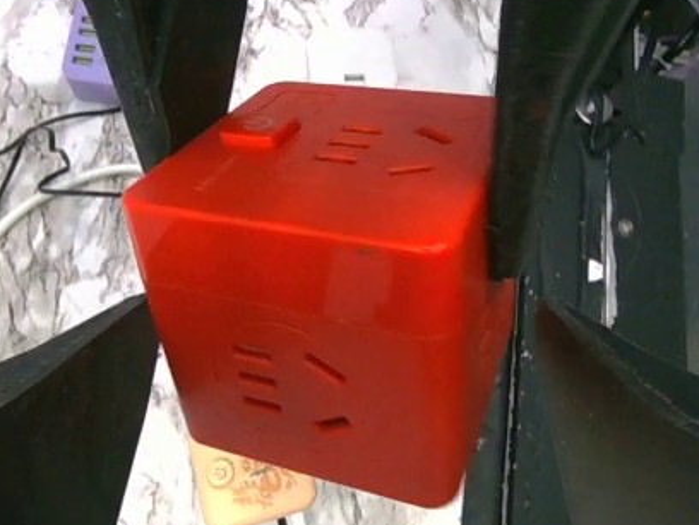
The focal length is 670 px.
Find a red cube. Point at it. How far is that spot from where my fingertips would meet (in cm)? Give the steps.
Where the fingertips would meet: pixel (345, 314), depth ≈ 14.9 cm
Red cube: pixel (333, 319), depth ≈ 10.9 cm
Forward = object depth - fingertip depth = 10.9 - 14.9 = -4.0 cm
Right of the fingertips ≈ 0.0 cm
Down from the fingertips ≈ -0.4 cm
Distance = √(forward² + right² + down²) = √((-4.0)² + 0.0² + (-0.4)²) = 4.0 cm
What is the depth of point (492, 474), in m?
0.439
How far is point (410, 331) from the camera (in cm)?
10.5
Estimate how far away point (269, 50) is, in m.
0.504
